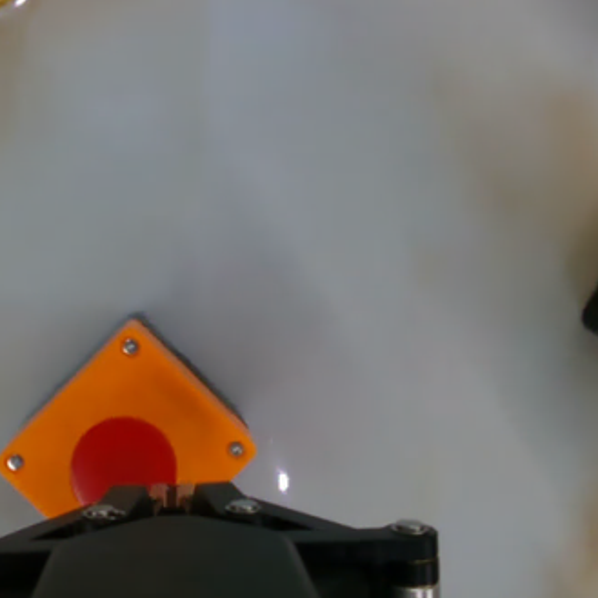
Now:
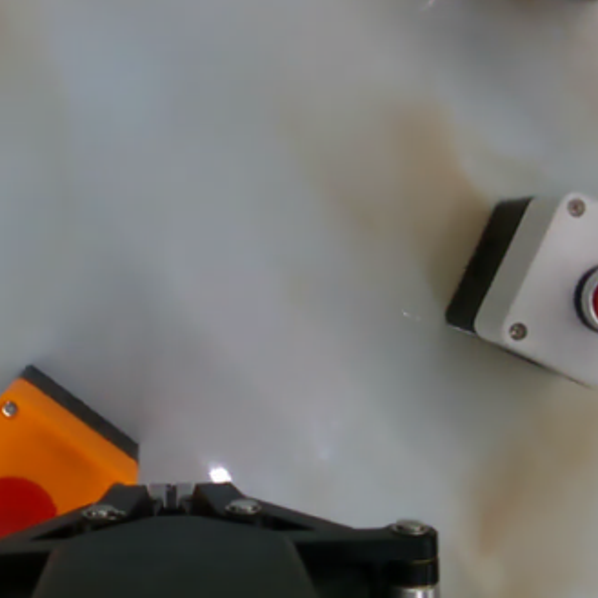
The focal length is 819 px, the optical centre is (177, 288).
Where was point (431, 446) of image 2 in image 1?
[548, 454]
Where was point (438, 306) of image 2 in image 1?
[576, 304]
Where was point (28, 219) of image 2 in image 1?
[151, 157]
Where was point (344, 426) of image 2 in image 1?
[458, 421]
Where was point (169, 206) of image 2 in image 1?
[302, 163]
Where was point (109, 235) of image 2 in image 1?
[235, 186]
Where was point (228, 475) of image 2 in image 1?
[328, 458]
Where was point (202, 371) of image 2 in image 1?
[315, 343]
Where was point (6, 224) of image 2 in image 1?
[128, 160]
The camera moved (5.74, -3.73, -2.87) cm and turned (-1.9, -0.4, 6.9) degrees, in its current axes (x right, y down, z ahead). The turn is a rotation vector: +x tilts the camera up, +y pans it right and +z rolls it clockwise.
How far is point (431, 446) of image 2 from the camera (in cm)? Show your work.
Match in image 1: (548, 454)
Lens distortion: small
Corrected for the turn = (548, 454) rotated by (1.9, 0.4, -6.9) degrees = (569, 381)
Parallax in x = 569 − 431 = 138 px
Pixels from centre = 569 − 177 = 392 px
Depth = (focal length × move right − pixels from centre × move ahead) ÷ parallax = (819 × 5.74 − 392 × (-2.87)) ÷ 138 = (4701.06 − (-1125.04)) ÷ 138 = 5826.1 ÷ 138 = 42.2 cm
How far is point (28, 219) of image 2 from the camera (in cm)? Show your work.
Match in image 1: (151, 157)
Lens distortion: small
Corrected for the turn = (151, 157) rotated by (1.9, 0.4, -6.9) degrees = (139, 133)
Parallax in x = 139 − 28 = 111 px
Pixels from centre = 139 − 177 = -38 px
Depth = (focal length × move right − pixels from centre × move ahead) ÷ parallax = (819 × 5.74 − (-38) × (-2.87)) ÷ 111 = (4701.06 − 109.06) ÷ 111 = 4592 ÷ 111 = 41.4 cm
